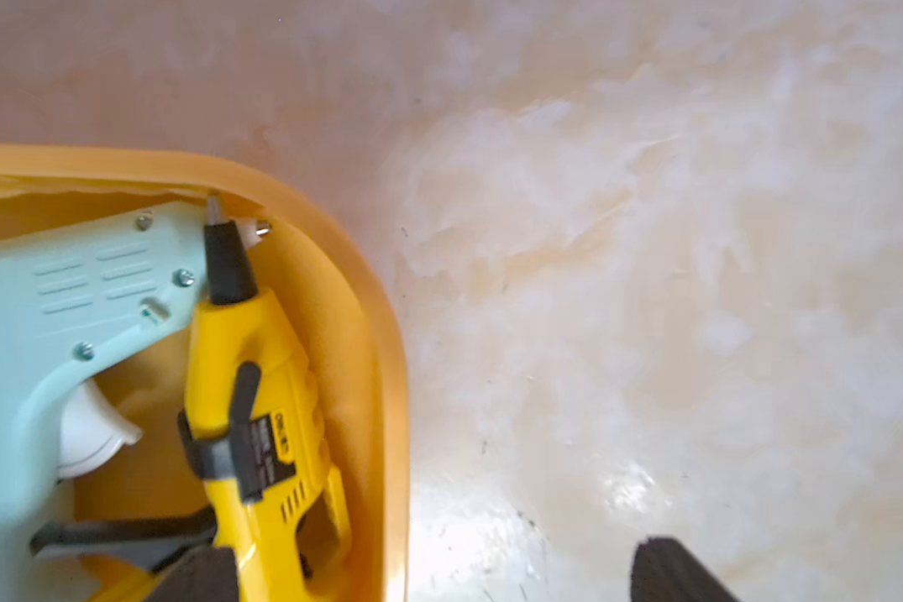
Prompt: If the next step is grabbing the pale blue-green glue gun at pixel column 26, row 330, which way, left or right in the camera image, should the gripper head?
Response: left

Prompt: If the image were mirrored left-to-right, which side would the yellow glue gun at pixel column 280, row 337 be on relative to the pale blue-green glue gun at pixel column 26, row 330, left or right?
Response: left

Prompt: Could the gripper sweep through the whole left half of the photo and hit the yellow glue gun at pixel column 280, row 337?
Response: yes

